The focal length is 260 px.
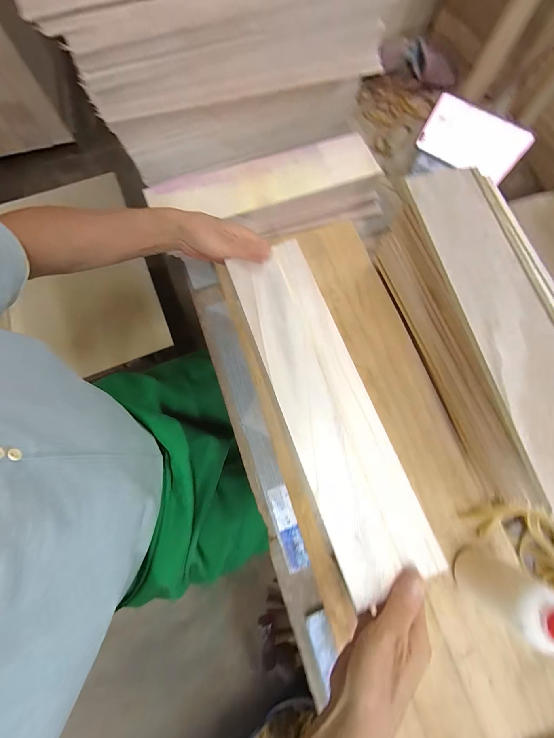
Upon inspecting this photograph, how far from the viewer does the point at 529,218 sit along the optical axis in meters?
0.35

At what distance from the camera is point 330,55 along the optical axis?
339mm

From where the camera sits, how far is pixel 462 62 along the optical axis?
592 mm

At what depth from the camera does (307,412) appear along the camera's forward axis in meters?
0.28

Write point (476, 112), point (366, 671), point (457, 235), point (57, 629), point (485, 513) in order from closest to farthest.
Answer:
point (57, 629) < point (366, 671) < point (457, 235) < point (485, 513) < point (476, 112)

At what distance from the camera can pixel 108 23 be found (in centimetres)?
25.4

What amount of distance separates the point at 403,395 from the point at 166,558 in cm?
40.2

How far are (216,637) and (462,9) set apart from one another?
1.83m

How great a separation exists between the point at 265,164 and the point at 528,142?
0.41m

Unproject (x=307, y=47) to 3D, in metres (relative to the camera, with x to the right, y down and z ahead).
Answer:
(0.038, -0.398, 0.328)

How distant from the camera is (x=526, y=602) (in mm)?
259

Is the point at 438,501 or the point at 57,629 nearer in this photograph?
the point at 57,629

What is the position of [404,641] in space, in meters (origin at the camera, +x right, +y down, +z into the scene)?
(0.103, 0.221, 0.214)

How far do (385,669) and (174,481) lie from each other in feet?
0.99

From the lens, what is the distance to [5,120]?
1.11m

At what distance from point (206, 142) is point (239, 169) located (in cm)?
6.0

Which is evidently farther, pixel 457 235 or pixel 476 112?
pixel 476 112

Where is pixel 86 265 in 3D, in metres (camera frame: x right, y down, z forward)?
(-0.251, -0.137, 0.348)

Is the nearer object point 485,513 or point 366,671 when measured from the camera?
point 366,671

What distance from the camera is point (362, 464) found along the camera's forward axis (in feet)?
0.89

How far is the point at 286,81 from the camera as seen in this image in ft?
1.16

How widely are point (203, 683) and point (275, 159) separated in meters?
1.42

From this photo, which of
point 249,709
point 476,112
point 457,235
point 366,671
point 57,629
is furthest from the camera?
point 249,709
